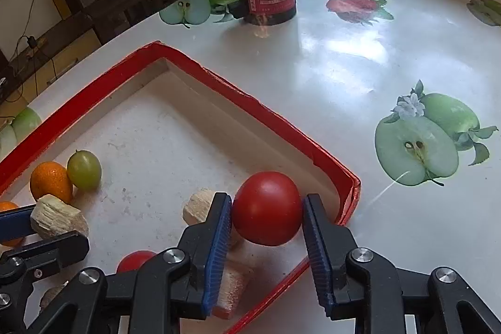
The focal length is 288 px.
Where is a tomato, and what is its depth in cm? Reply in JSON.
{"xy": [266, 208], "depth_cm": 11.2}
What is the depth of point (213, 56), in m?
0.25
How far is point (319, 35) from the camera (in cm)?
25.3
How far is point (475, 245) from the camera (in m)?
0.12
